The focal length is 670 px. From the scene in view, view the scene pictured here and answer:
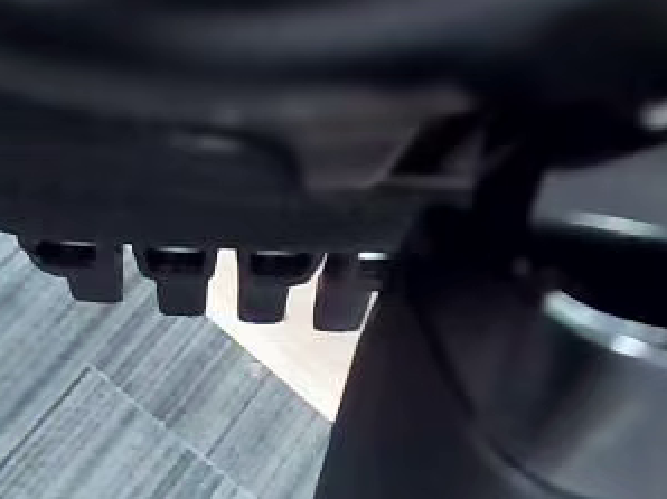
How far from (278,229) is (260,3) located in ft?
0.093

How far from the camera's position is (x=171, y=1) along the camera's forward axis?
4.6 cm

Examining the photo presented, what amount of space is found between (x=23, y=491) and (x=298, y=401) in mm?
268

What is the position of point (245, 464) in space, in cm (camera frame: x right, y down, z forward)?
(-8.0, 19.7, 58.9)

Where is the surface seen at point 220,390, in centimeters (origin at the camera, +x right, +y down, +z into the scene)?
(-10.5, 13.0, 60.6)

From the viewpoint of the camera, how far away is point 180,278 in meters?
0.126

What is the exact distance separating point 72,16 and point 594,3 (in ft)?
0.106

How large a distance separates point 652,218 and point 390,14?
0.077 feet

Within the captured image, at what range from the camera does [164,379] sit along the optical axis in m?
0.586

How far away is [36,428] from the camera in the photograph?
520 millimetres

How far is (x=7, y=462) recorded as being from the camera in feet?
1.639

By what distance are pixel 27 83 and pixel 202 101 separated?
0.51 inches

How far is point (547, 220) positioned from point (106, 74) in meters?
0.033

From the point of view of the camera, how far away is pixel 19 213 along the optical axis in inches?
2.75

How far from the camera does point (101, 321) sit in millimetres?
581

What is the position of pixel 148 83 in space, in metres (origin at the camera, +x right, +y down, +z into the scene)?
(-0.013, -0.011, 0.049)

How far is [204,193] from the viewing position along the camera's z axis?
0.063 meters

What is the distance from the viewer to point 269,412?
0.619 meters
